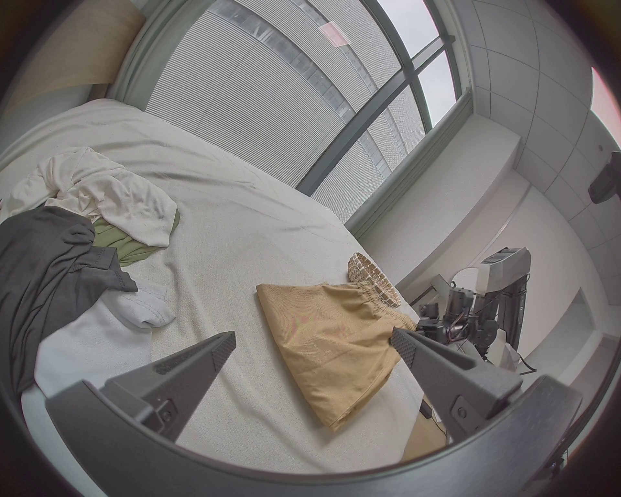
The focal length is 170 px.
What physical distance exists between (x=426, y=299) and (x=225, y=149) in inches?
112.65

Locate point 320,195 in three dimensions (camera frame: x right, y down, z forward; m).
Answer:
(0.096, -0.520, 1.571)

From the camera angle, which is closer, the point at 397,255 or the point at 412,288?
the point at 397,255

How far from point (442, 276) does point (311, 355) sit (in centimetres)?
265.1

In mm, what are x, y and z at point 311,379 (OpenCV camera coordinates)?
(2, 187, 204)

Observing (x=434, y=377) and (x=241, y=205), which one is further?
(x=241, y=205)

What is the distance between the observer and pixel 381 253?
200.7 centimetres

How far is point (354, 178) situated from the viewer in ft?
5.252

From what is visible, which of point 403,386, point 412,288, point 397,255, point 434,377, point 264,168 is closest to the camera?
point 434,377

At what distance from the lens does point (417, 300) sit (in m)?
2.127

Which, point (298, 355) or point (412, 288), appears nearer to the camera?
point (298, 355)

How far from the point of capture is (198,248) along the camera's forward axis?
0.910 feet

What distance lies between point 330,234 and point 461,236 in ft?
7.616

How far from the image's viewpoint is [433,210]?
66.12 inches

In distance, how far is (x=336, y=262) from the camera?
67.7 centimetres

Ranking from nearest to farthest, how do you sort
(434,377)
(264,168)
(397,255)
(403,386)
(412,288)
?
(434,377), (403,386), (264,168), (397,255), (412,288)

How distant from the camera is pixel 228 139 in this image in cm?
92.9

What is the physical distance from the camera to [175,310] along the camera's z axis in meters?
0.178

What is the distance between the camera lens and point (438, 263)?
209.1cm

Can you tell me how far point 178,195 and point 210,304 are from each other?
0.280 meters

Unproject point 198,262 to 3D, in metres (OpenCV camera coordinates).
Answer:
(-0.194, 0.023, 0.257)

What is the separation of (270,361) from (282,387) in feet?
0.140

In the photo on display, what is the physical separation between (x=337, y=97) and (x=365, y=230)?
1498mm
